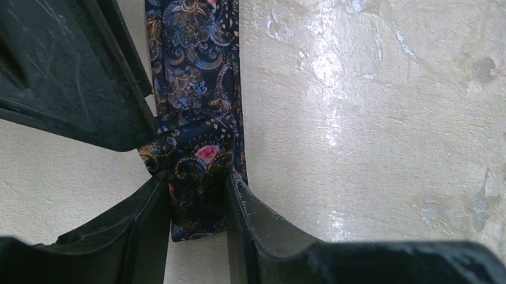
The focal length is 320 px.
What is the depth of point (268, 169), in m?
0.157
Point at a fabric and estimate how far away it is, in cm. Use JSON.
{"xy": [193, 154], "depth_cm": 13.6}
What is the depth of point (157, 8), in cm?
15.2
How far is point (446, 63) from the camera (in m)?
0.157
